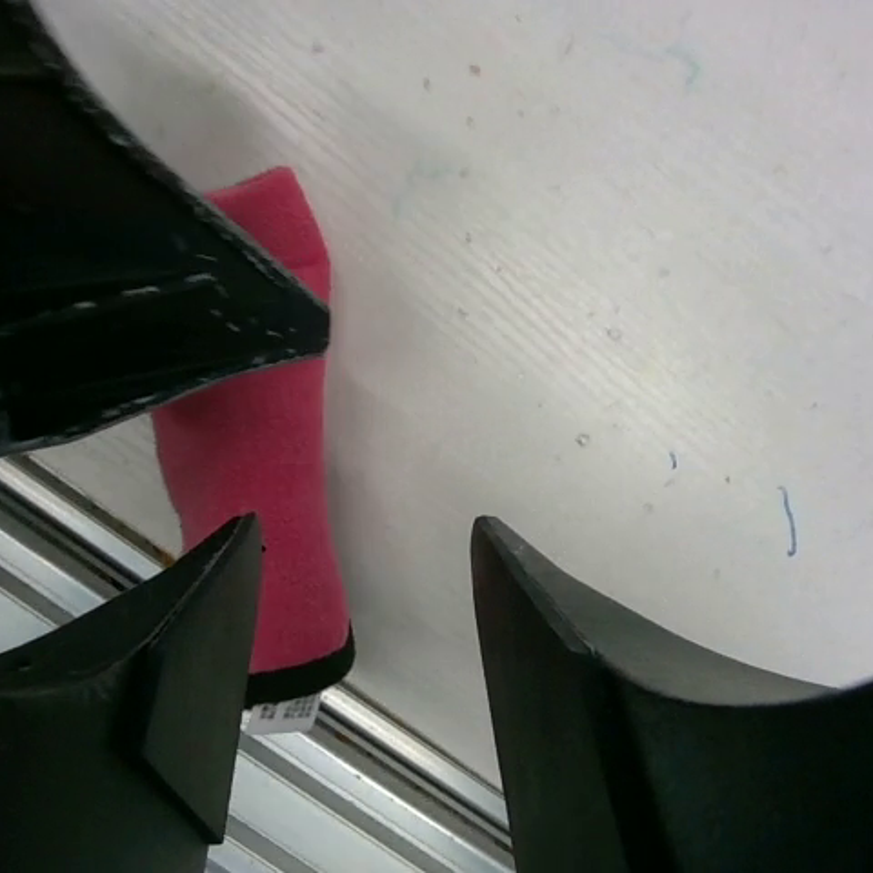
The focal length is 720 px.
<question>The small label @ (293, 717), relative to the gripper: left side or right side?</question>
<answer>Left.</answer>
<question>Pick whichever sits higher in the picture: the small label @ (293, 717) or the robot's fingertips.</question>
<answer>The robot's fingertips.</answer>
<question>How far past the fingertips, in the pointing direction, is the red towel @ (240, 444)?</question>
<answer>Approximately 4.4 centimeters.</answer>
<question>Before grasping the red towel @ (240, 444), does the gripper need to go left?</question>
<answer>Yes.</answer>
